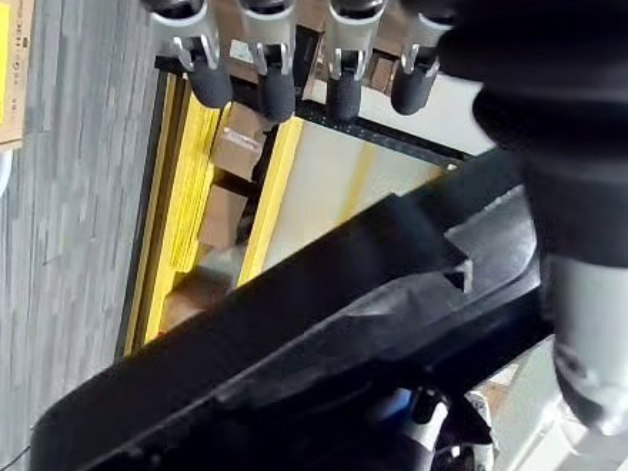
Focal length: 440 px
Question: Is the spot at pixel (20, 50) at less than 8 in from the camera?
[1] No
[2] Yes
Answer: [1]

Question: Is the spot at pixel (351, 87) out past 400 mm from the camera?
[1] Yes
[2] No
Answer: [2]

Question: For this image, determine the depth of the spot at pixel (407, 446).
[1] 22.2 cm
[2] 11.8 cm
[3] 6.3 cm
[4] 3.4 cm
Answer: [1]

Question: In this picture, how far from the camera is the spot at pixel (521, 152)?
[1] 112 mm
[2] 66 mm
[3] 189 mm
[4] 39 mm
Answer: [2]

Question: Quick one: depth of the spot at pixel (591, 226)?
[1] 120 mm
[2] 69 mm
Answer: [2]

